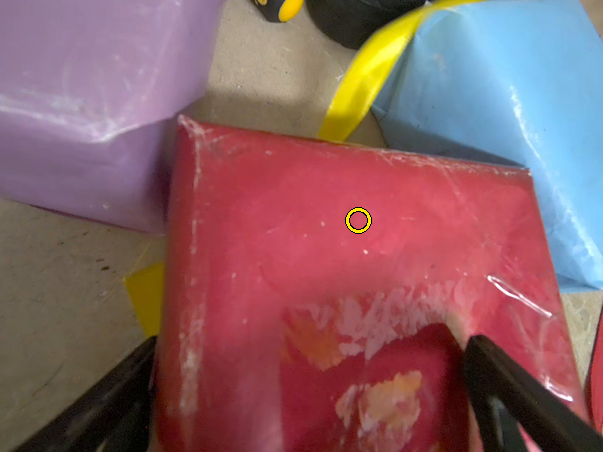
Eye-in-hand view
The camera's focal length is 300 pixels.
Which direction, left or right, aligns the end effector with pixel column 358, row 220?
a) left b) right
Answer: b) right
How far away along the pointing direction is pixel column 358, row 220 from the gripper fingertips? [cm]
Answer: 0.9 cm.
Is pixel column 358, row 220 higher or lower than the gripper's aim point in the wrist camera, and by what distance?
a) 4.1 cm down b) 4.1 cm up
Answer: b) 4.1 cm up
